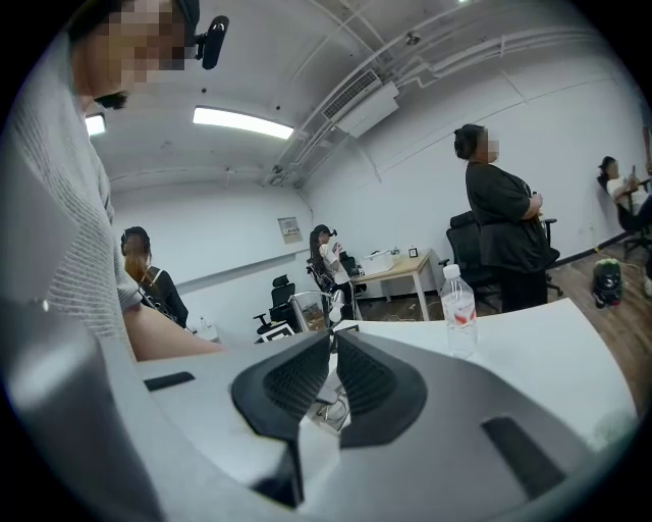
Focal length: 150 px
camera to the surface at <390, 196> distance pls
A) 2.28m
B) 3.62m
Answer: A) 2.28m
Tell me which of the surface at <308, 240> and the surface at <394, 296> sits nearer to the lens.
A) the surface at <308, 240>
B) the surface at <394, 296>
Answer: B) the surface at <394, 296>
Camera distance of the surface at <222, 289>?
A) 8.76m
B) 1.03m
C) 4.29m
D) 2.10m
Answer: D) 2.10m
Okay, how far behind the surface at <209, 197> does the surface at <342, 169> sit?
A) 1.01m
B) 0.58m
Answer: B) 0.58m
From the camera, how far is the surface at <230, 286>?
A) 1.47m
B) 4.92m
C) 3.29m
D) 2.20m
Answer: D) 2.20m
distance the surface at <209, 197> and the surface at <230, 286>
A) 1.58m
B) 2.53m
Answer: A) 1.58m
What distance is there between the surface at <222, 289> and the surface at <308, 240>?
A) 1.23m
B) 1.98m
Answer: B) 1.98m
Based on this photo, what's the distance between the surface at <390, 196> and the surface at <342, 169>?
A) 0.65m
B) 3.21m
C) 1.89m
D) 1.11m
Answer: D) 1.11m
